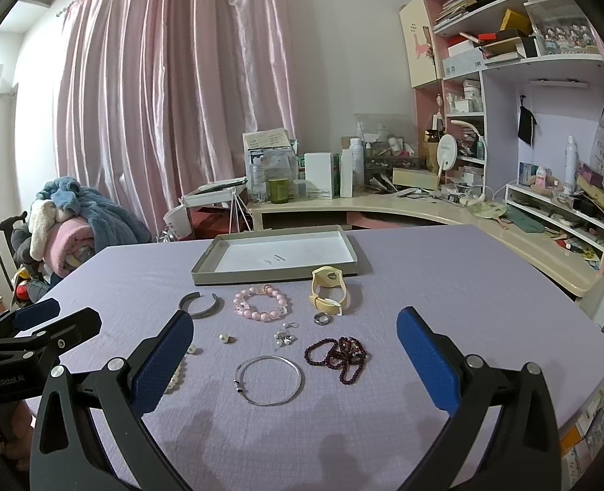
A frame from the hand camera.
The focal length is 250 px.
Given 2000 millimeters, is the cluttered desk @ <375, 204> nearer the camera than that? yes
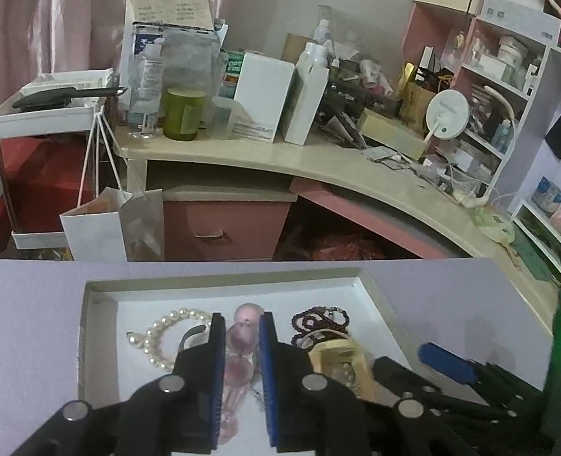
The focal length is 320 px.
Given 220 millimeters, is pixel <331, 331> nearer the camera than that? no
